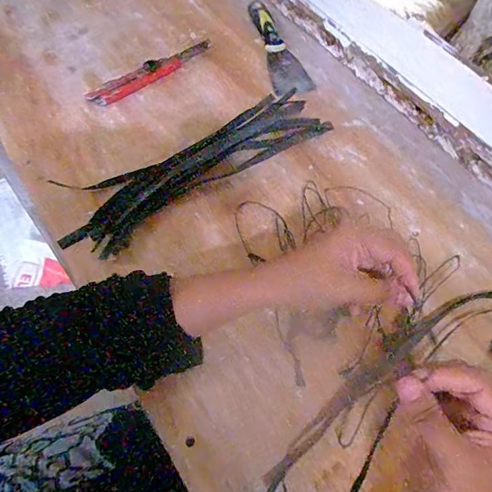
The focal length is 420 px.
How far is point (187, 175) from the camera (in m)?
0.481
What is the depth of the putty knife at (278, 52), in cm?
62.4
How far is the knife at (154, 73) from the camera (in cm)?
57.9
